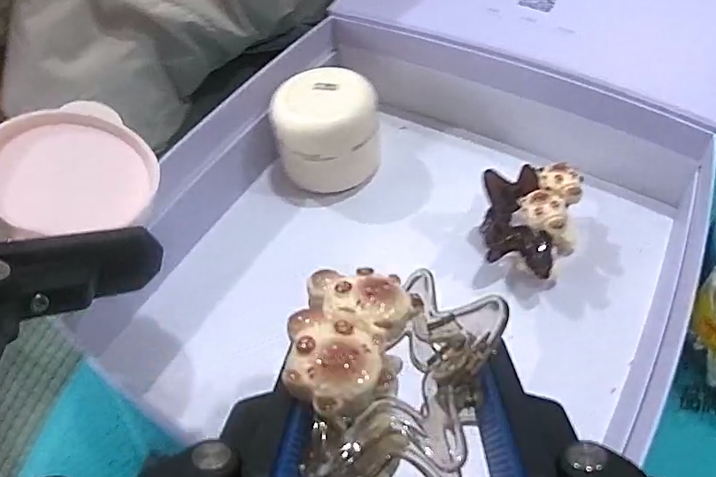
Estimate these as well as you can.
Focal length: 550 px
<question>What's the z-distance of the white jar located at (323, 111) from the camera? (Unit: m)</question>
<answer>0.252m</answer>
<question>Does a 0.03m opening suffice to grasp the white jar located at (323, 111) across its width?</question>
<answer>no</answer>
